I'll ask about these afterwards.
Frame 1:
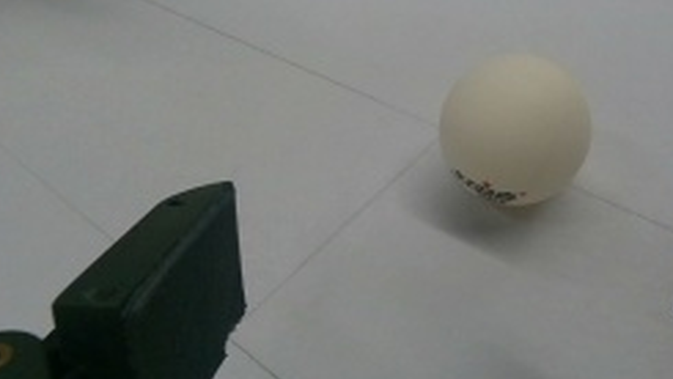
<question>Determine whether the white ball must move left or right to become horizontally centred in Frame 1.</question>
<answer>left</answer>
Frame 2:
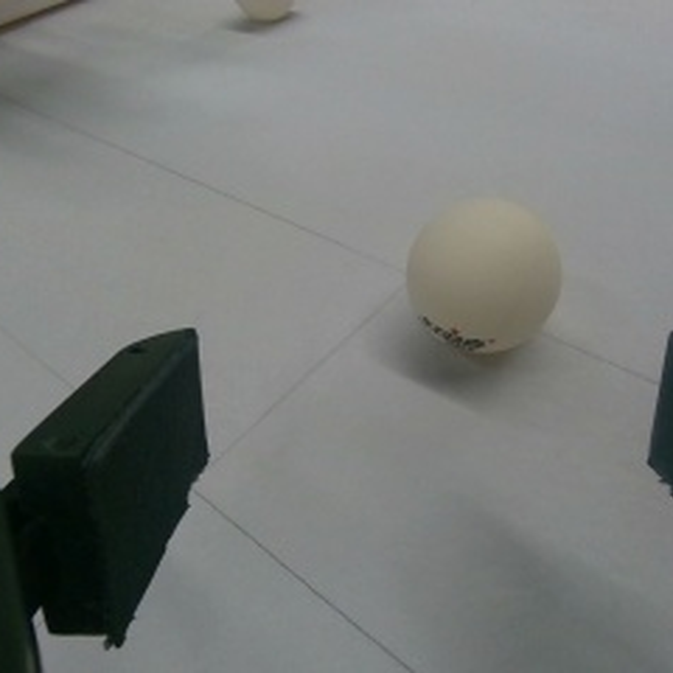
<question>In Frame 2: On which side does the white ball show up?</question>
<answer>right</answer>
